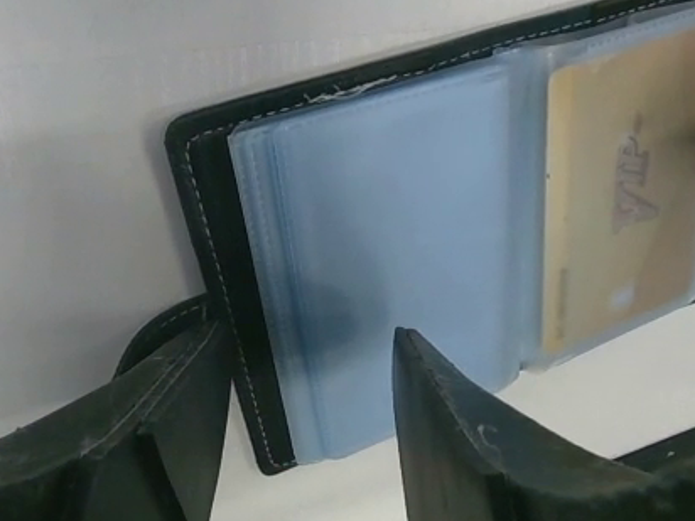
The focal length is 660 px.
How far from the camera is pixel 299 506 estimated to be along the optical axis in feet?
0.64

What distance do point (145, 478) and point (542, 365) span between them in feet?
0.45

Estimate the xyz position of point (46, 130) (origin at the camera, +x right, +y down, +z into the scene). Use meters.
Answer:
(-0.054, -0.023, 0.116)

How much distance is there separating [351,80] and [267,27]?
20 mm

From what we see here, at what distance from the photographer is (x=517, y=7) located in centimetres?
14.5

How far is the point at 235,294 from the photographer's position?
14.3 cm

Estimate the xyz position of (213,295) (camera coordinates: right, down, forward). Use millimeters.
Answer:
(-29, 8, 142)

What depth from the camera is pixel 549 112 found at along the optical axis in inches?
6.02

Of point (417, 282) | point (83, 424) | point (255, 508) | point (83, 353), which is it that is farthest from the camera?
point (255, 508)

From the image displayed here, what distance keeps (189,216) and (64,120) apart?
29mm

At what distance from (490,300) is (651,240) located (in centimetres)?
5.4

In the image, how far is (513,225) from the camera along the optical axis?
0.541 ft

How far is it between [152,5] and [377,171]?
0.06 metres

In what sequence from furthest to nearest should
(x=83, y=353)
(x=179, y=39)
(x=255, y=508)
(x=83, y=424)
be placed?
(x=255, y=508) → (x=83, y=353) → (x=179, y=39) → (x=83, y=424)

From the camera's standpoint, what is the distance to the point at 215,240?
5.34 inches

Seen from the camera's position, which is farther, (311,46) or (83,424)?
(311,46)

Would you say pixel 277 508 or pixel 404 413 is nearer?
pixel 404 413

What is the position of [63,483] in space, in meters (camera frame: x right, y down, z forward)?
(-0.028, 0.022, 0.063)

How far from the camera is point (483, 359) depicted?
18.4 centimetres

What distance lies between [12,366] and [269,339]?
0.178 feet

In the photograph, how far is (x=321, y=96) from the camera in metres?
0.13

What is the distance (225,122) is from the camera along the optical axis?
126mm

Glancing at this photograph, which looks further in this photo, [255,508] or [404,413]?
[255,508]
